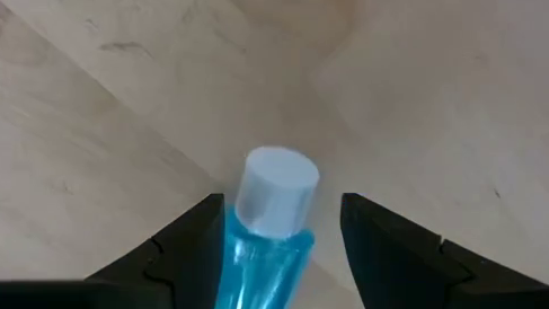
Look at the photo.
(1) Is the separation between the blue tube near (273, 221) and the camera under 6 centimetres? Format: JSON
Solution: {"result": false}
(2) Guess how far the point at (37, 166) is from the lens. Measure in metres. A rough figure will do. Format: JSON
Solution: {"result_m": 0.13}
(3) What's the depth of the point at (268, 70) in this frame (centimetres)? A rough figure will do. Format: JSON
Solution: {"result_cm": 11}
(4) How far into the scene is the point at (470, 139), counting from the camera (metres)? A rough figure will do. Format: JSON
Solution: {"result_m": 0.12}
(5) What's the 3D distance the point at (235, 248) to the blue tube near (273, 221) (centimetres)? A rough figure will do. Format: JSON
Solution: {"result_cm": 2}
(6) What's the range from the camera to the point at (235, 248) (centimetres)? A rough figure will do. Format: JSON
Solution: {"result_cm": 13}
